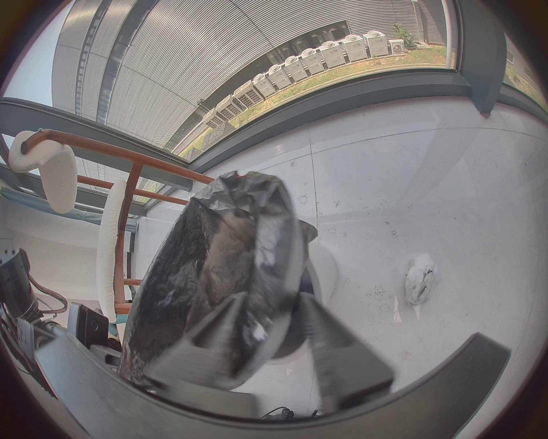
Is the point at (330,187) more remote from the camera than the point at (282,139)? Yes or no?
no
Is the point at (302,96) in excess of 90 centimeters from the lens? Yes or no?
no
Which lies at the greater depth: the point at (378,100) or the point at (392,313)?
the point at (378,100)
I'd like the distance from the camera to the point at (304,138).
about 47.1 centimeters
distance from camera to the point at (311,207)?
about 42.2 centimeters
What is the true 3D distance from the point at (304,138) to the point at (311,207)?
about 25.0 centimeters
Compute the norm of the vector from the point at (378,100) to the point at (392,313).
about 60.2 centimeters
